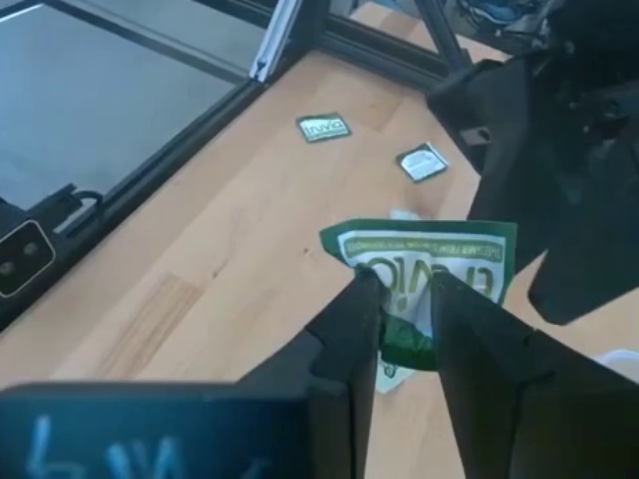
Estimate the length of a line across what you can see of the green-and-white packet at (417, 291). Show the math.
True size ≈ 3.5 cm
Edges: (415, 368), (419, 220)
Size in the image = √((419 - 415)² + (368 - 220)²) = 148 px
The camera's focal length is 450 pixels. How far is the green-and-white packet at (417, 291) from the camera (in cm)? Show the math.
Depth = focal length × true size / size in the image = 450 × 3.5 / 148 = 10.6 cm
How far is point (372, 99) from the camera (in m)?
0.538
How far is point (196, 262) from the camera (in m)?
0.353
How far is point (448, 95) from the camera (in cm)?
19.3
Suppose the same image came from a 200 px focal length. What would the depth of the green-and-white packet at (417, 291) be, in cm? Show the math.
Depth = focal length × true size / size in the image = 200 × 3.5 / 148 = 4.7 cm
